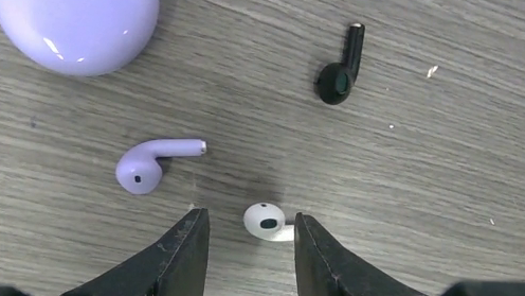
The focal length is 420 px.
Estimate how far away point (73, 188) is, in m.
0.149
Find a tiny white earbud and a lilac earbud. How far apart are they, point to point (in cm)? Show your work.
Tiny white earbud: pixel (263, 219), depth ~ 15.6 cm
Lilac earbud: pixel (139, 170), depth ~ 14.2 cm
Offset in the image plane ~ 4.6 cm
Depth offset = 15.6 - 14.2 = 1.4 cm
Distance = sqrt(offset in the image plane**2 + depth offset**2) = sqrt(4.6**2 + 1.4**2) = 4.8 cm
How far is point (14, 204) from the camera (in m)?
0.146
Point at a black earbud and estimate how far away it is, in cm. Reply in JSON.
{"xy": [336, 80], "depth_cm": 14.6}
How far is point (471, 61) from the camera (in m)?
0.171
